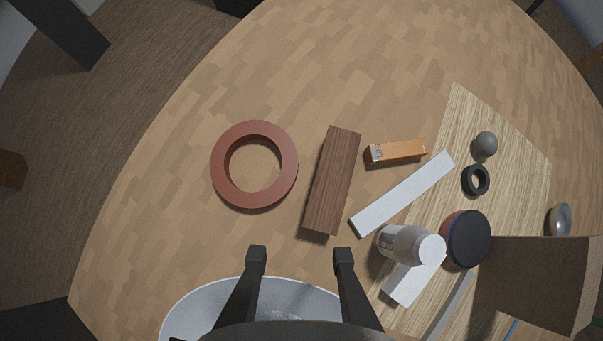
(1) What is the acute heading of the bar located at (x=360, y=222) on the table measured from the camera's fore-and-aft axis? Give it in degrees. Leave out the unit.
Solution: 58
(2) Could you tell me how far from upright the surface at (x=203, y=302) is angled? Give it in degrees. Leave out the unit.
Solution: 37
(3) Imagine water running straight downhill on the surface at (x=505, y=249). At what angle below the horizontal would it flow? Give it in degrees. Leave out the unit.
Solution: 90
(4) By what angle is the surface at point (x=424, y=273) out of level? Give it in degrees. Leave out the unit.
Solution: 0
